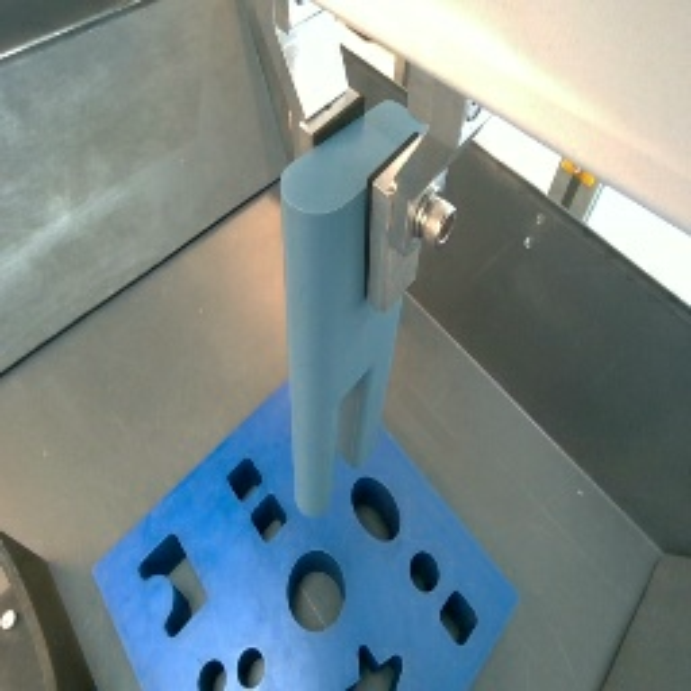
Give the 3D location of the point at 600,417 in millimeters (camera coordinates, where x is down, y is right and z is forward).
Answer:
(50, 246, 390)

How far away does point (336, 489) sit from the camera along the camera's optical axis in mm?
349

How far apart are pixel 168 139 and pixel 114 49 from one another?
0.274 feet

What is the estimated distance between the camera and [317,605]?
354 mm

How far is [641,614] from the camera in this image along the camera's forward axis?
13.84 inches

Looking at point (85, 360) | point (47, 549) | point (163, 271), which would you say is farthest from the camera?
point (163, 271)

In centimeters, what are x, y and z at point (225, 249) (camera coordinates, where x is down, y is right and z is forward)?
(-9.1, -14.3, 53.5)

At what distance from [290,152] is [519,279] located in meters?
0.340

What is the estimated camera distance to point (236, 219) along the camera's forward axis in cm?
56.0

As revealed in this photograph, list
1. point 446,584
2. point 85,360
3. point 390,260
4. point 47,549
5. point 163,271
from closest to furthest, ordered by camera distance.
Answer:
point 390,260, point 446,584, point 47,549, point 85,360, point 163,271

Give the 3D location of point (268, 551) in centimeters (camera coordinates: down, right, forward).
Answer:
(12.0, -5.4, 32.5)

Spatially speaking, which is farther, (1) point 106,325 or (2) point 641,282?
(1) point 106,325

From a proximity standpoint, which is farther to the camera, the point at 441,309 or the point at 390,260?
the point at 441,309

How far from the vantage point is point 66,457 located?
404 mm

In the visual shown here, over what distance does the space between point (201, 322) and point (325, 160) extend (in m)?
0.388

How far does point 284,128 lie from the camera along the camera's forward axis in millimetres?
576

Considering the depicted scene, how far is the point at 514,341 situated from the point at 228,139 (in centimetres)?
39.4

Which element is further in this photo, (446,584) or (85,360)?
(85,360)

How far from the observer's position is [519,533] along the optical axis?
0.388 metres

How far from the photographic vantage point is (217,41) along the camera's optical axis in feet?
1.643

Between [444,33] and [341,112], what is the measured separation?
6.3 centimetres

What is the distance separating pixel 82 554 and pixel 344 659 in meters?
0.241

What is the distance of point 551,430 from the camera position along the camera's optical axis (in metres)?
0.430
